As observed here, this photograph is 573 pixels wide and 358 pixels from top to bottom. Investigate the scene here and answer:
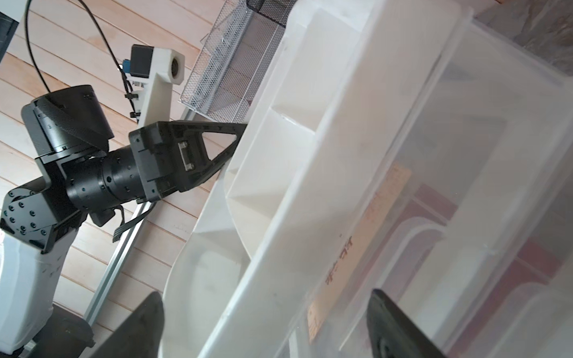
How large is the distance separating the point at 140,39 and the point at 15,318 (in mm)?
596

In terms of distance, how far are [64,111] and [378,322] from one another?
0.997ft

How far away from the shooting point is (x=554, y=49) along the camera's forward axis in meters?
0.302

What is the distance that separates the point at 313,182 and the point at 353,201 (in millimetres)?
19

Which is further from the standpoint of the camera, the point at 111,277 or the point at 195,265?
the point at 111,277

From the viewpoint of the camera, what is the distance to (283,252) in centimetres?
12.0

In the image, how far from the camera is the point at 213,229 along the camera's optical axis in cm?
28.5

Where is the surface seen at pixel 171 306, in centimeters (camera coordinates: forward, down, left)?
(20.3, 8.7, 8.6)

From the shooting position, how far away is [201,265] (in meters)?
0.252

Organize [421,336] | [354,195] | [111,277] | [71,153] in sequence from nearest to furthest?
[421,336] → [354,195] → [71,153] → [111,277]

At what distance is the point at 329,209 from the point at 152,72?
9.18 inches

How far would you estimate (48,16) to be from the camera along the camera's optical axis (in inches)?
24.45

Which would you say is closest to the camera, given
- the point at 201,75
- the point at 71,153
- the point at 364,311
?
the point at 364,311

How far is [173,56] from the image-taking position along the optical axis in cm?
25.5

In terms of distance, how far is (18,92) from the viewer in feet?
2.062

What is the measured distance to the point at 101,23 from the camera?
0.633 meters

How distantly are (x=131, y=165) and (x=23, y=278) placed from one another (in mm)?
215

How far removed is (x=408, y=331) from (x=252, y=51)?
640mm

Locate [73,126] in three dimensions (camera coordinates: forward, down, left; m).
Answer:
(0.244, -0.047, 0.207)

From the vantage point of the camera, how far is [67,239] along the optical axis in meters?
0.325

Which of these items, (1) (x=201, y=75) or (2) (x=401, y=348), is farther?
(1) (x=201, y=75)

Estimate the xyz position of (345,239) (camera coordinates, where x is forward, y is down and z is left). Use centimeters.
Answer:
(12.2, 2.4, -2.5)
